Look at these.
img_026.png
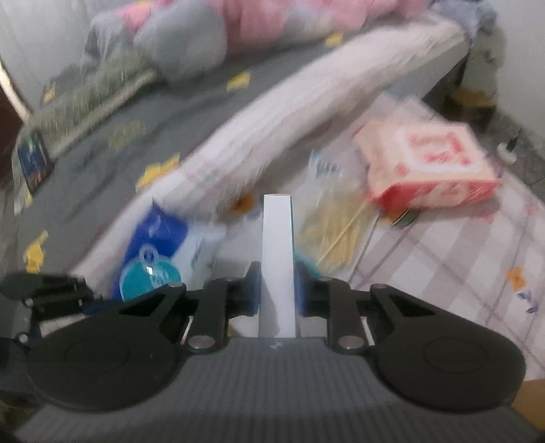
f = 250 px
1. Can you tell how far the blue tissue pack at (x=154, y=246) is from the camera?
Close to 9.5 inches.
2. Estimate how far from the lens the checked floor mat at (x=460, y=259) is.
Maybe 9.9 inches.
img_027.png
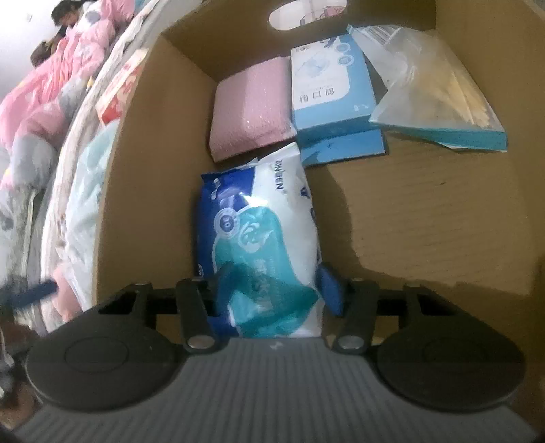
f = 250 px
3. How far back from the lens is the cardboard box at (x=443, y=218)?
It's 6.1 inches away.
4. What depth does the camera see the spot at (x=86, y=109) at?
Estimated at 18.4 inches.
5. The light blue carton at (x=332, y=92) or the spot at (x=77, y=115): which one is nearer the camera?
The light blue carton at (x=332, y=92), it seems.
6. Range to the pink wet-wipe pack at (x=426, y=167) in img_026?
Maybe 10.3 inches.
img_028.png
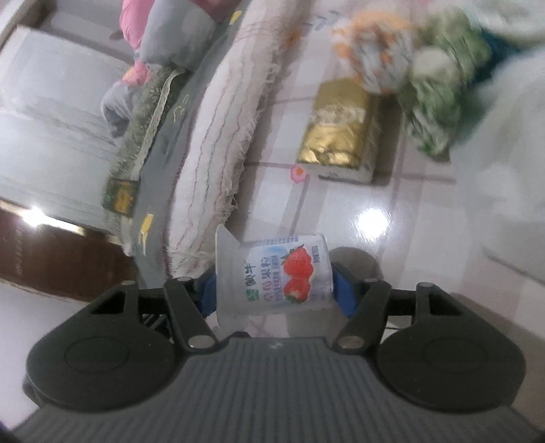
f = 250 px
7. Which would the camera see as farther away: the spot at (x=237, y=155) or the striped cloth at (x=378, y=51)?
I think the spot at (x=237, y=155).
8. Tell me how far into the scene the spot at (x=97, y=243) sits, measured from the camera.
Close to 82.0 inches.
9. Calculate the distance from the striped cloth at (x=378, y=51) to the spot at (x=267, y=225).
Estimated: 7.1 inches.
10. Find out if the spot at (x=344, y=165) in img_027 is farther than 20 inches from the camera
nope
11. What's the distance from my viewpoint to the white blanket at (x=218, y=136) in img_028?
It's roughly 10.3 inches from the lens.
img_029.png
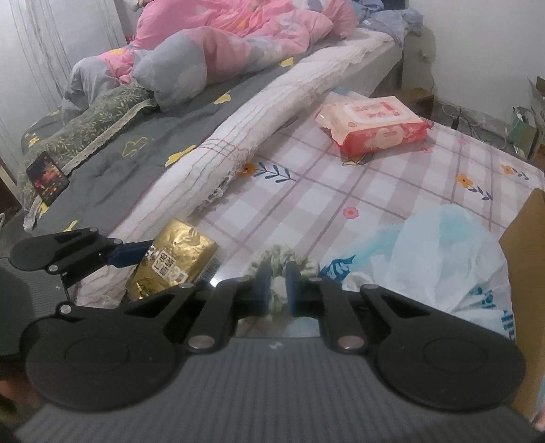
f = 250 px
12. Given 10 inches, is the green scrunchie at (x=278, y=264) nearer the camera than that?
yep
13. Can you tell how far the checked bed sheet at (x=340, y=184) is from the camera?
14.7 inches from the camera.
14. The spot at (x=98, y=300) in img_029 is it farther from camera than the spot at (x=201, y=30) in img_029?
nope
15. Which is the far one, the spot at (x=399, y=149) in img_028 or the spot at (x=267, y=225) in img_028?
Probably the spot at (x=267, y=225) in img_028.
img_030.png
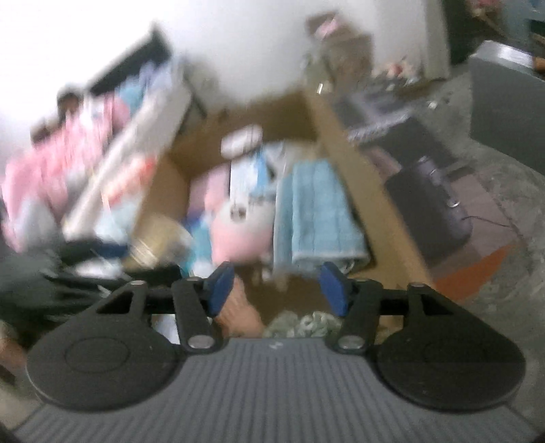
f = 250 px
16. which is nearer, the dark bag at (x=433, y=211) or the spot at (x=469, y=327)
The spot at (x=469, y=327) sits closer.
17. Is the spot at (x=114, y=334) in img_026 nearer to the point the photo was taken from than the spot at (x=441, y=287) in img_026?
yep
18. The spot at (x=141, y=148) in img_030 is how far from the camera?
The depth is 38.8 inches.
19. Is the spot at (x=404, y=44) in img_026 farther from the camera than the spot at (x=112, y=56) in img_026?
nope
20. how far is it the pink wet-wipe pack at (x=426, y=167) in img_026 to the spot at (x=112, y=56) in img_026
I get 35.0 inches.
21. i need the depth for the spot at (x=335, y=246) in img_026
Roughly 11.2 inches from the viewpoint.
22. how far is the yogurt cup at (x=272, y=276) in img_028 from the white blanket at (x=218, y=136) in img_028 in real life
Somewhere around 7.4 inches.
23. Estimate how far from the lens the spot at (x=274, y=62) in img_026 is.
I'd estimate 18.2 inches.
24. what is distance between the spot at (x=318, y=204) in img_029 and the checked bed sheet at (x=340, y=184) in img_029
Around 2.1 inches, point to point.
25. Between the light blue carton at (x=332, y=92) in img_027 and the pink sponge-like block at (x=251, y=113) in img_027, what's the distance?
Somewhere around 2.9 inches.
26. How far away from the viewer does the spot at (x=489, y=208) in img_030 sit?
11.2 inches or so.
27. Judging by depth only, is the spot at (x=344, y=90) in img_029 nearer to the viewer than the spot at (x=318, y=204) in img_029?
nope
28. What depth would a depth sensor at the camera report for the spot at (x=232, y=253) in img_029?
Maybe 12.5 inches.
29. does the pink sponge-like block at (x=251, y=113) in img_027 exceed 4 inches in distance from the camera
yep
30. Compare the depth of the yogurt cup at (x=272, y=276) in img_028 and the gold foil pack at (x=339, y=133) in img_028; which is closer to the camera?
The yogurt cup is closer to the camera.
